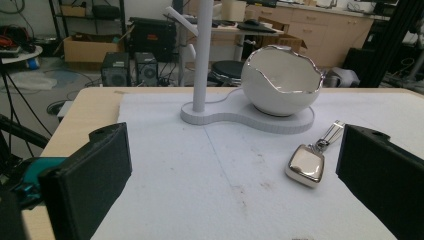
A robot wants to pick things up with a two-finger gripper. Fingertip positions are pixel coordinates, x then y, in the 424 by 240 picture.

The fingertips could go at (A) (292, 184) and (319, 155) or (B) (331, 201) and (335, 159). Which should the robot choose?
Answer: A

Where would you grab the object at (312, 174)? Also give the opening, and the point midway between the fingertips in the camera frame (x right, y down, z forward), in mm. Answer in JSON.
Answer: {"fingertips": [[283, 156], [330, 177]], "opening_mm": 62, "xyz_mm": [123, 61, 283]}

